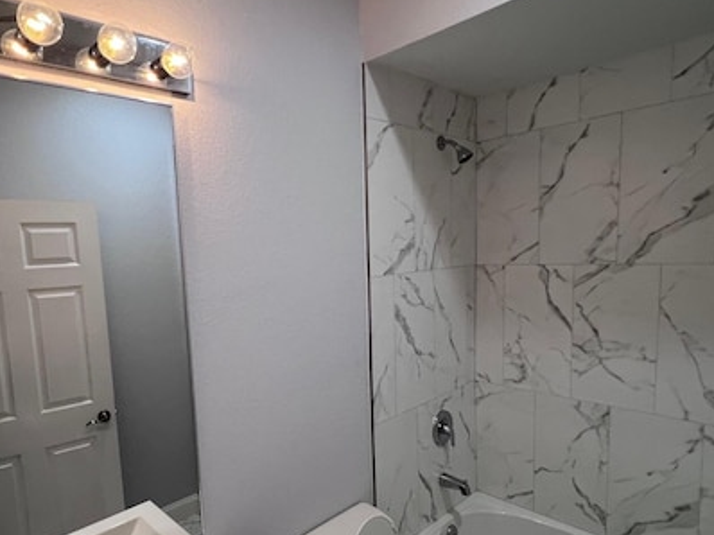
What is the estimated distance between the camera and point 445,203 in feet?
6.56

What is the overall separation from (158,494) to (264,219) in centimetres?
80

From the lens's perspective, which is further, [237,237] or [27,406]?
[237,237]

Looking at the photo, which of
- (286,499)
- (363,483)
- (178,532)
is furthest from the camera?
(363,483)

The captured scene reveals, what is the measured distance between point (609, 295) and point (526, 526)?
108 centimetres

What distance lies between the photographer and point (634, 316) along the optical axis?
6.08 feet

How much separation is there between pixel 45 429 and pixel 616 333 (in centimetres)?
195

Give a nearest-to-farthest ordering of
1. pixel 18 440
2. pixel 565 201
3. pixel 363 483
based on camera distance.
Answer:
pixel 18 440 < pixel 363 483 < pixel 565 201

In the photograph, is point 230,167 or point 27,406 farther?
point 230,167

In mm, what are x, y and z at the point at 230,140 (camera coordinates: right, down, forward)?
(-351, -338, 1197)

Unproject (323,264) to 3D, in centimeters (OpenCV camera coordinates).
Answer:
(-12, 0, 147)

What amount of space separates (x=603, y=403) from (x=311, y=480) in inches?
48.1

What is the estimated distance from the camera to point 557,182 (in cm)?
200

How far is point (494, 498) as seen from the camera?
221cm

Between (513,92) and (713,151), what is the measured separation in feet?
2.39

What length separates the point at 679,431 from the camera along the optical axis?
1.79 metres

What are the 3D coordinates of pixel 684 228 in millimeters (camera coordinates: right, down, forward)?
(1094, -120, 1760)

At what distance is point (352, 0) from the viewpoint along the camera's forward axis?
5.12 feet

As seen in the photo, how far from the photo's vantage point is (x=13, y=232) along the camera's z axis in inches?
33.4

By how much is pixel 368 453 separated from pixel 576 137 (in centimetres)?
147

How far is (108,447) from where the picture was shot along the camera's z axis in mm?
997

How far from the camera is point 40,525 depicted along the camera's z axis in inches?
34.1

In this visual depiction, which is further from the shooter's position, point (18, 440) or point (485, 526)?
point (485, 526)
